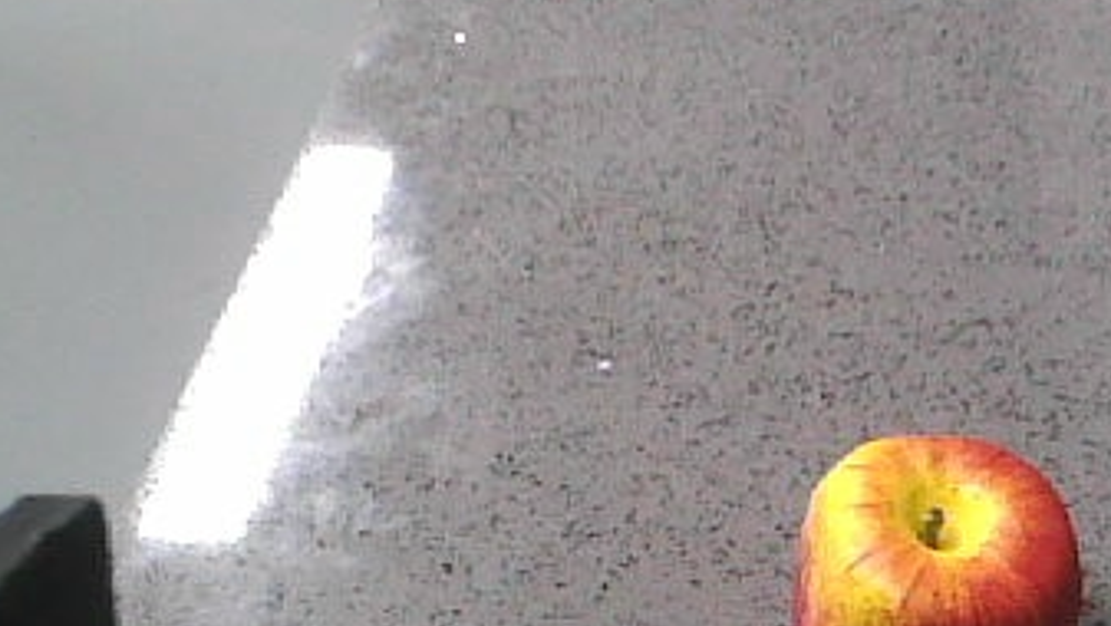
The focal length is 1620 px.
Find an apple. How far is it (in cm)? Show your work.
Pixel: (937, 565)
Edge pixels: (796, 593), (1079, 593)
Size in pixels = 1079 - 796 = 283 px
Real size: about 6.6 cm
Depth = focal length * real size / size in pixels = 1620 * 6.6 / 283 = 37.8 cm
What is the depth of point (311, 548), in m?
0.46
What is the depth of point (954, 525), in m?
0.38
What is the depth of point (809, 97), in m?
0.63
